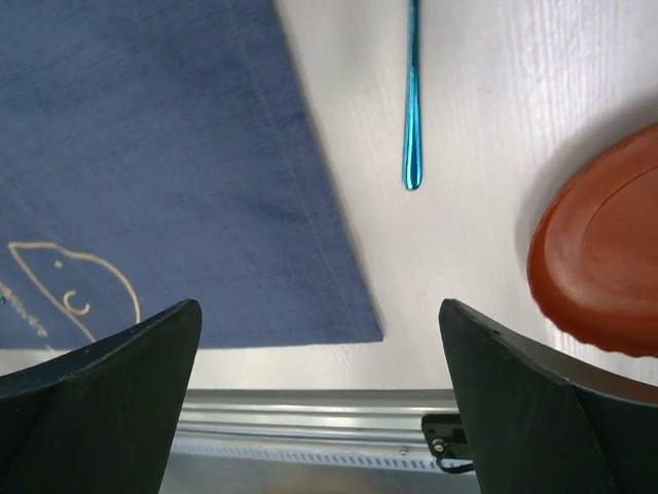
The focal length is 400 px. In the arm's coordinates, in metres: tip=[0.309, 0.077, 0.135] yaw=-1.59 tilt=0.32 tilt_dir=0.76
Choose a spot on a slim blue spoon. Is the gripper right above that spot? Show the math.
Slim blue spoon: at (412, 160)
Spot straight below the gripper: (366, 167)
Offset right in the image ~ 0.027 m
Offset up in the image ~ 0.009 m
Image right, in the arm's axes = (cos(yaw), sin(yaw)) = (cos(-1.59), sin(-1.59)) = (-0.019, -1.000)
Image up, in the arm's axes = (-sin(yaw), cos(yaw)) = (1.000, -0.019)
Move = offset right * image right + offset up * image up = 0.027 * (-0.019, -1.000) + 0.009 * (1.000, -0.019) = (0.008, -0.027) m
Target = tip + move = (0.309, 0.077) + (0.008, -0.027) = (0.317, 0.050) m
Length of the move = sqrt(0.008**2 + (-0.027)**2) = 0.028 m
Lined up (within 0.02 m)? 0.028 >= 0.02, so no
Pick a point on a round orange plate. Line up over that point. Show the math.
Round orange plate: at (592, 257)
Spot straight below the gripper: (366, 167)
Offset right in the image ~ 0.145 m
Offset up in the image ~ -0.043 m
Image right, in the arm's axes = (cos(yaw), sin(yaw)) = (cos(-1.59), sin(-1.59)) = (-0.019, -1.000)
Image up, in the arm's axes = (-sin(yaw), cos(yaw)) = (1.000, -0.019)
Move = offset right * image right + offset up * image up = 0.145 * (-0.019, -1.000) + (-0.043) * (1.000, -0.019) = (-0.046, -0.144) m
Target = tip + move = (0.309, 0.077) + (-0.046, -0.144) = (0.263, -0.067) m
Length of the move = sqrt((-0.046)**2 + (-0.144)**2) = 0.151 m
Already lined up (within 0.02 m)? 0.151 >= 0.02, so no
